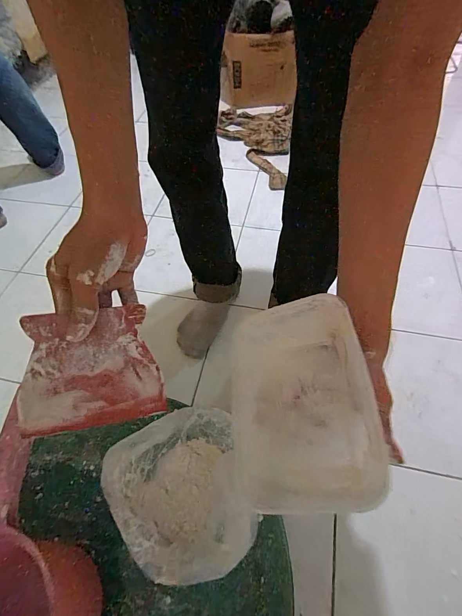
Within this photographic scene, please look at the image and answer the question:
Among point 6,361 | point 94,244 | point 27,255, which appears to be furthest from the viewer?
point 27,255

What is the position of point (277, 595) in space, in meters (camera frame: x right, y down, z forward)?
(0.045, 0.279, 0.302)

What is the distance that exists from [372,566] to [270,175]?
3.532 ft

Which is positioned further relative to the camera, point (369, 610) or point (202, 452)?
point (369, 610)

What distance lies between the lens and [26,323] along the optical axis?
0.275m

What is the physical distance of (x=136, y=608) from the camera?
294 mm

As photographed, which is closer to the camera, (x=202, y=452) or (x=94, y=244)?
(x=94, y=244)

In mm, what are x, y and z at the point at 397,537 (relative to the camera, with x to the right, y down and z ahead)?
(275, 379, 516)

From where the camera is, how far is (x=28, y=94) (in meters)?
1.056

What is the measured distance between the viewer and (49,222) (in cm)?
104.4

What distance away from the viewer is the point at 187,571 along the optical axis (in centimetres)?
25.2

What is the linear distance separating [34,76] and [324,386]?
2165 millimetres

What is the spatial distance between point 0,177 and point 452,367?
5.330 feet

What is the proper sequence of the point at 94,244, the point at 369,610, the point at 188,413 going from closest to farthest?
the point at 94,244, the point at 188,413, the point at 369,610

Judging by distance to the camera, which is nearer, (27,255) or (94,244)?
(94,244)

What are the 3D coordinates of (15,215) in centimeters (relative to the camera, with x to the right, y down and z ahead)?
(-69.0, -29.6, 99.8)

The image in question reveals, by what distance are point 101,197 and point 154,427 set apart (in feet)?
0.744

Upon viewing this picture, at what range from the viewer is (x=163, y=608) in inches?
11.56

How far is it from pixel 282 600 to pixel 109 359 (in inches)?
11.26

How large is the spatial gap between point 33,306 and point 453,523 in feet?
3.598

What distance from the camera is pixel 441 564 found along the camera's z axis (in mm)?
499

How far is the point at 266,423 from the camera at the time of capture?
29.9cm

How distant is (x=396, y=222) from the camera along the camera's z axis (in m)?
0.293
